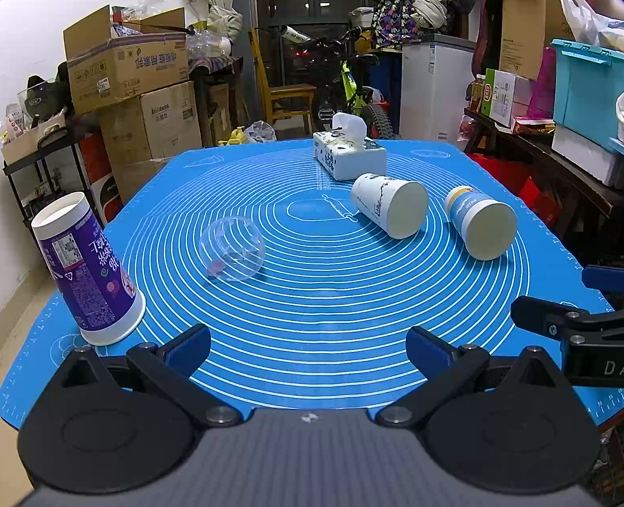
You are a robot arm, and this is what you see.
What's the spatial distance between the spot at pixel <144, 174> and the spot at pixel <540, 89>, in inches? Leave out the unit.
Answer: 56.5
What's the spatial distance between the spot at pixel <136, 215> and the spot at pixel <354, 130>, in inches? Leave out the unit.
Answer: 14.8
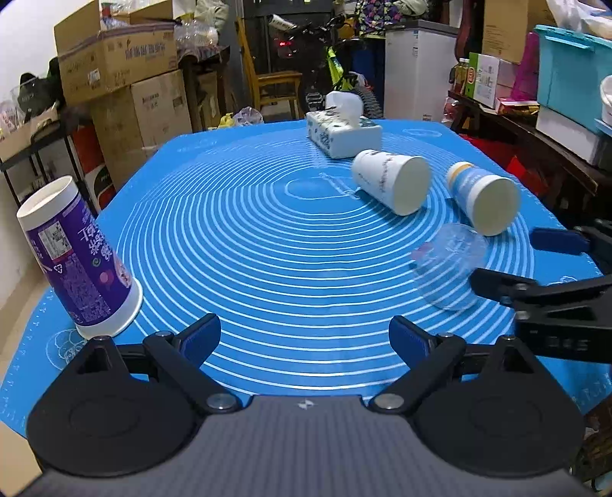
What's the spatial distance between the spot at pixel <216, 33> and the spot at pixel <234, 262>, in inches? Leave out the unit.
Answer: 71.5
What's the spatial distance between the spot at pixel <503, 351> and the spot at pixel <526, 139>, in inches? Leave out the unit.
Answer: 36.5
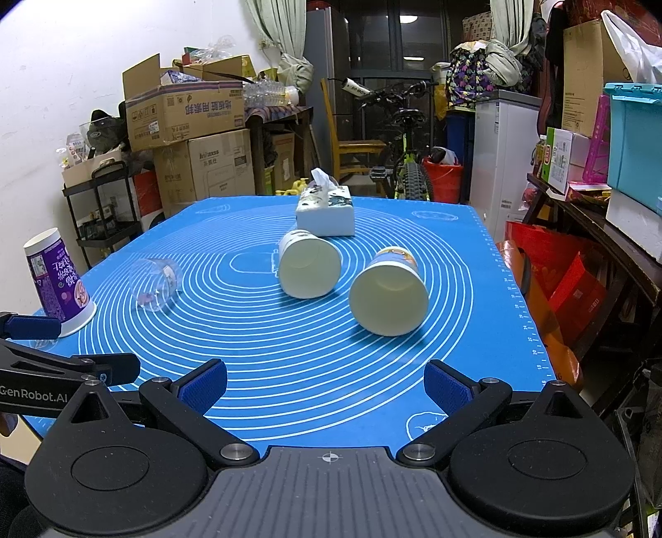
What's the spatial distance between the spot at pixel <545, 249> and the spot at pixel <104, 192>, in inches? Leave out the unit.
Answer: 72.2
What's the spatial distance between the spot at pixel <515, 364> and the spot at pixel <208, 273>, in inches? Leave out the unit.
Answer: 15.1
